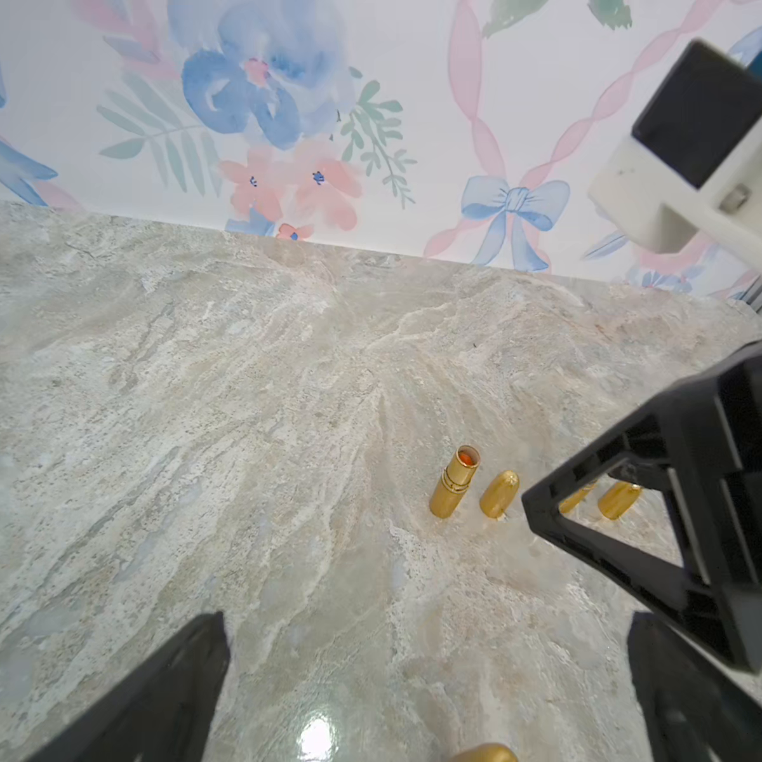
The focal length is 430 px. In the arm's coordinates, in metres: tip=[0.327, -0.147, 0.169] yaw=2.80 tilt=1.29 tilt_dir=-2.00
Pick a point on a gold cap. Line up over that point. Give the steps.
Gold cap: pixel (502, 490)
Spot straight below the gripper: (340, 754)
Gap right in the image ≈ 0.089 m
Gap up in the image ≈ 0.134 m
Image right, in the arm's axes = (cos(yaw), sin(yaw)) = (cos(2.80), sin(2.80)) = (-0.942, 0.335)
Image up, in the arm's axes = (-sin(yaw), cos(yaw)) = (-0.335, -0.942)
Move = gap right · image right + gap up · image up = 0.089 · (-0.942, 0.335) + 0.134 · (-0.335, -0.942) = (-0.129, -0.096) m
Goal = tip + move = (0.327, -0.147) + (-0.129, -0.096) = (0.198, -0.243) m
Distance to move = √((-0.129)² + (-0.096)²) = 0.161 m
Lined up before moving (within 0.02 m)? 0.161 ≥ 0.02, so no
